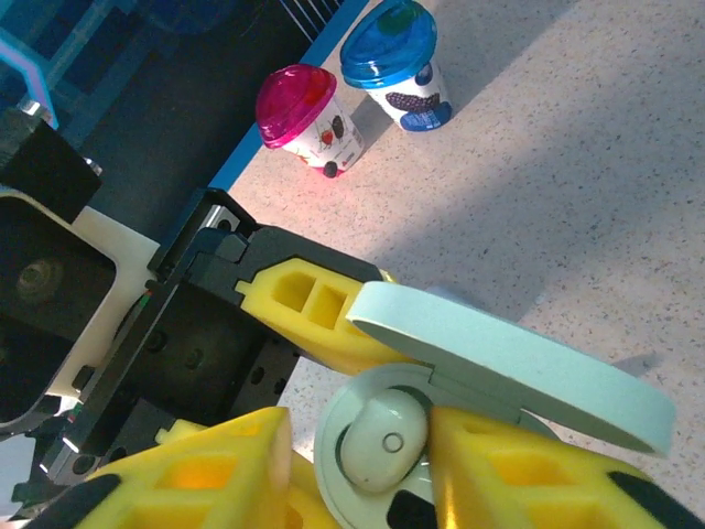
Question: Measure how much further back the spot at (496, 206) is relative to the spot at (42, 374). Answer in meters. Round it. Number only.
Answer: 0.30

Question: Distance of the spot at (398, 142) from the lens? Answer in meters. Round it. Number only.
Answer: 0.49

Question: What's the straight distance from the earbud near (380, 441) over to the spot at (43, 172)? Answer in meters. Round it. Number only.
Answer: 0.09

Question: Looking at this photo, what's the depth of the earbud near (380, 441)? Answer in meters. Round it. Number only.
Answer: 0.09

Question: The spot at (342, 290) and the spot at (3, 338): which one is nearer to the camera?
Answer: spot at (3, 338)

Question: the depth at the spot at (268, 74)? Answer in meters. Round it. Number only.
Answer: 0.67

